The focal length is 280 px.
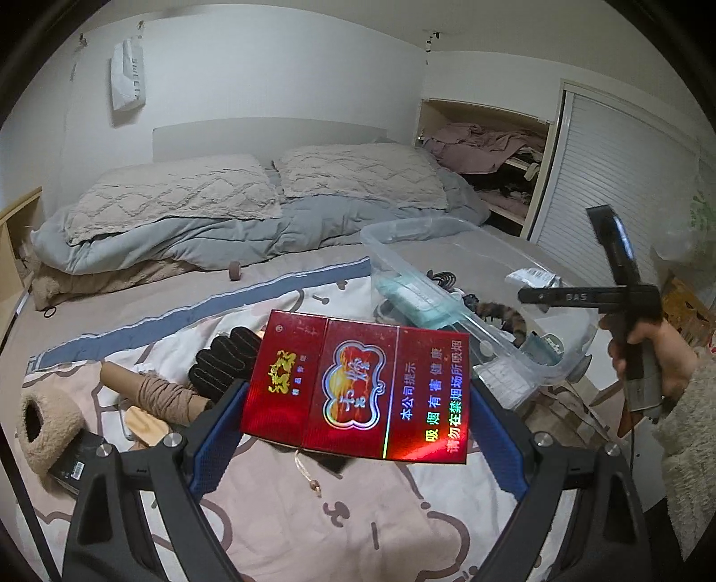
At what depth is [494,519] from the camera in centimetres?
24.0

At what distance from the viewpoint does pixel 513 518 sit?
0.04 m

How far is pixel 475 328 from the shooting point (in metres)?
0.28

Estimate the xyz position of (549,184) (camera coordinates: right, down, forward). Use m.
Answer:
(0.856, -0.538, 0.895)

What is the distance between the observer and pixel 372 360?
0.344 ft

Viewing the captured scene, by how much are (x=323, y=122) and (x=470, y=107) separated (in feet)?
2.59

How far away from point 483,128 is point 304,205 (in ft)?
3.82

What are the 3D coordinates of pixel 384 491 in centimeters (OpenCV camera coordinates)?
(3.6, 22.8, 28.3)

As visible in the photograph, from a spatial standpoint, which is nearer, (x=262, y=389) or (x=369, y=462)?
(x=262, y=389)

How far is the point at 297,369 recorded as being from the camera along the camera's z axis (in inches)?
4.07

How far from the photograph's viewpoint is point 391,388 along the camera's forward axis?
0.10m

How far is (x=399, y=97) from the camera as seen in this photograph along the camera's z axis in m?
1.19

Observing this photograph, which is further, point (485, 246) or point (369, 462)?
point (485, 246)

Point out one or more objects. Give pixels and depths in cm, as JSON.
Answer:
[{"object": "bed", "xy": [313, 277], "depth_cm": 65.8}, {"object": "red cigarette carton", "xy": [358, 385], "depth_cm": 10.1}]

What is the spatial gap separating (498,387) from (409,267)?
203mm

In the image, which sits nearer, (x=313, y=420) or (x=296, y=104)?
(x=313, y=420)

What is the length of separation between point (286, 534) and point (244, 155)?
1.04m

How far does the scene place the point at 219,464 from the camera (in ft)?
0.24
